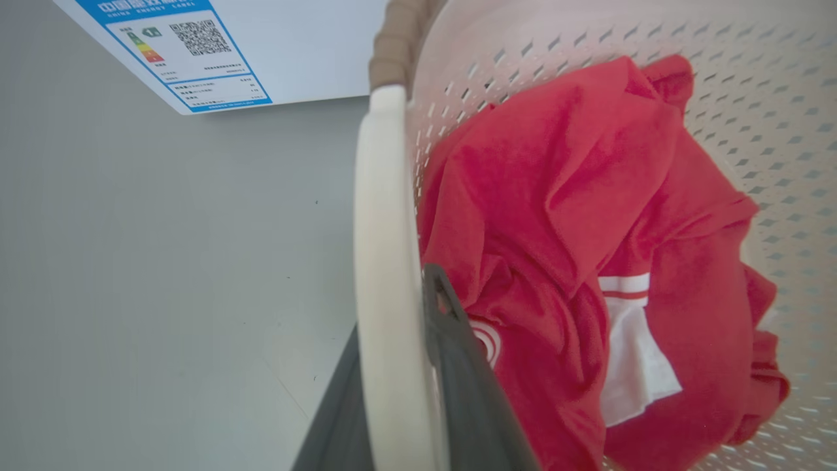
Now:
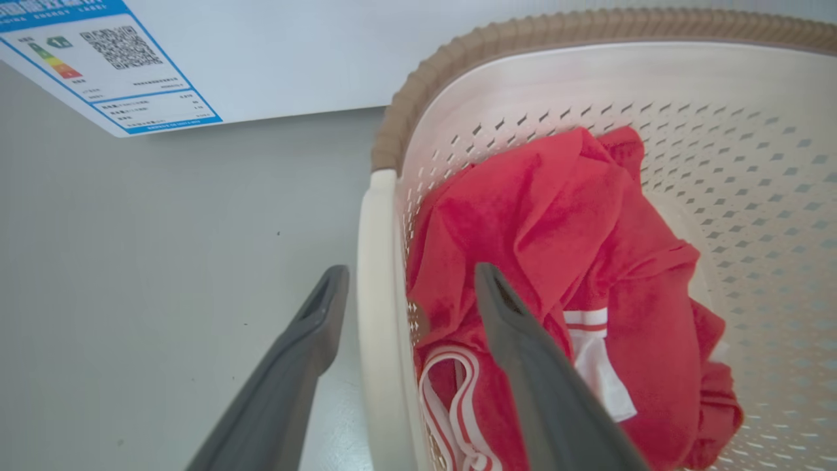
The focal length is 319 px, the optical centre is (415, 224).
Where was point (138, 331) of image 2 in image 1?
[122, 309]
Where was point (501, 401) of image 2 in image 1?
[525, 379]
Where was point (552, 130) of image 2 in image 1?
[587, 59]
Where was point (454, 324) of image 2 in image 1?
[473, 296]
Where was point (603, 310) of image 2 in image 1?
[644, 275]
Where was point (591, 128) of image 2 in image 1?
[634, 57]
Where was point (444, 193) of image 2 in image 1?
[459, 140]
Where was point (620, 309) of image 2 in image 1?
[664, 273]
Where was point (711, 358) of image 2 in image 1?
[759, 327]
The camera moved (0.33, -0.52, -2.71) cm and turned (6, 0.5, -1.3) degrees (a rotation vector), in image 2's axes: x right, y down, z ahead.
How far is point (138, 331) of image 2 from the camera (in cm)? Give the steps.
Match in image 1: (122, 309)
Lens distortion: too large to triangulate
Depth by eye ≈ 21.6 cm
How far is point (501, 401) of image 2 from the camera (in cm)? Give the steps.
Match in image 1: (525, 379)
Lens distortion: small
With the camera's turn undone = (525, 379) rotated by (-6, -0.5, 1.3) degrees = (524, 425)
Disparity in y = 425 - 401 = 24 px
Pixels from centre = 425 - 224 = 201 px
Depth = (focal length × move down - pixels from centre × move ahead) / disparity = (319 × (-0.52) - 201 × (-2.71)) / 24 = (-165.88 - (-544.71)) / 24 = 378.83 / 24 = 15.8 cm
